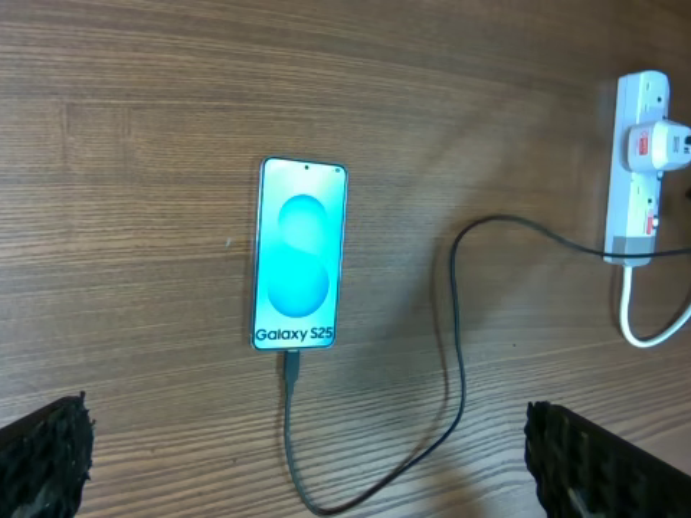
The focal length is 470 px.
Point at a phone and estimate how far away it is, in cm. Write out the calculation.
Pixel: (303, 186)
Edge pixels: (292, 348), (305, 161)
Apparent size = √((305 − 292)² + (348 − 161)²) = 187 px
Actual size ≈ 14.4 cm
Distance from the camera = focal length × actual size / apparent size = 470 × 14.4 / 187 = 36.2 cm
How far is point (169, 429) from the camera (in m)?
0.340
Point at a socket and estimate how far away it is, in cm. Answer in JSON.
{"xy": [631, 222], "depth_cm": 50.0}
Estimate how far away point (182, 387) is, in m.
0.341
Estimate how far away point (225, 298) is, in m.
0.348
